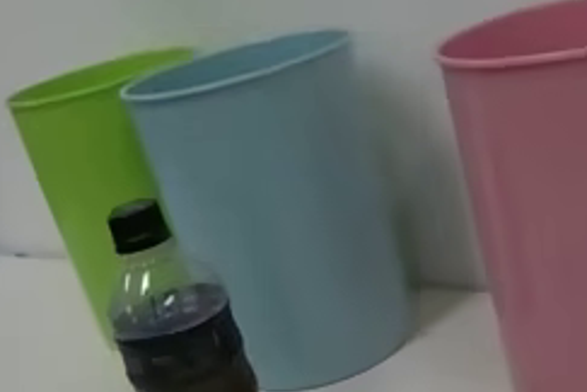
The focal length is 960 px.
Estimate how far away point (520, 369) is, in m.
0.540
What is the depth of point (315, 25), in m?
0.731
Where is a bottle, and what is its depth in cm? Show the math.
Pixel: (194, 378)
Endpoints: (129, 377), (240, 337)
Size in the image = √((240 − 129)² + (377 − 337)²) = 118 px
Physical size ≈ 6.5 cm
Distance = focal length × physical size ÷ size in the image = 960 × 6.5 ÷ 118 = 52.9 cm
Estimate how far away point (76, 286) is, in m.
1.008
